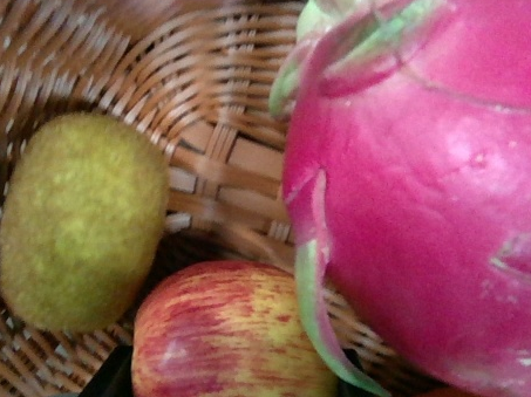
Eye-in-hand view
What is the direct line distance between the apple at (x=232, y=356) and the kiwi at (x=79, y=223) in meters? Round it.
0.05
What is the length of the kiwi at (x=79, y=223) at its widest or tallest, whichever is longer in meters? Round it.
0.07
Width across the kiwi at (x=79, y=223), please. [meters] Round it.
0.04
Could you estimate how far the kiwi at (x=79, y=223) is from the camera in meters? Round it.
0.12
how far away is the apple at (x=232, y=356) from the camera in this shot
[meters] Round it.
0.12
